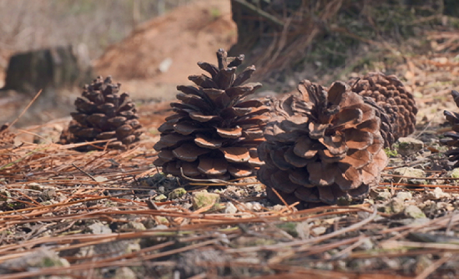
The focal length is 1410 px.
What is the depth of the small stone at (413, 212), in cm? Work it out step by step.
Opposite edges: (403, 210), (425, 216)
Physical size ≈ 2.1 cm
Apparent size = √((425 - 403)² + (216 - 210)²) = 23 px
Distance from the camera = focal length · physical size / apparent size = 1410 · 2.1 / 23 = 128.7 cm
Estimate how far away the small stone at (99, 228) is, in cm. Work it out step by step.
Opposite edges: (88, 228), (109, 228)
Physical size ≈ 2.0 cm
Apparent size = 109 - 88 = 21 px
Distance from the camera = focal length · physical size / apparent size = 1410 · 2.0 / 21 = 134.3 cm
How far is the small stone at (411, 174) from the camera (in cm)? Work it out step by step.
Opposite edges: (393, 172), (425, 180)
Physical size ≈ 3.2 cm
Apparent size = √((425 - 393)² + (180 - 172)²) = 33 px
Distance from the camera = focal length · physical size / apparent size = 1410 · 3.2 / 33 = 136.7 cm
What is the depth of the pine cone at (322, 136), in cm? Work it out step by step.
Opposite edges: (257, 151), (385, 152)
Physical size ≈ 11.9 cm
Apparent size = √((385 - 257)² + (152 - 151)²) = 128 px
Distance from the camera = focal length · physical size / apparent size = 1410 · 11.9 / 128 = 131.1 cm
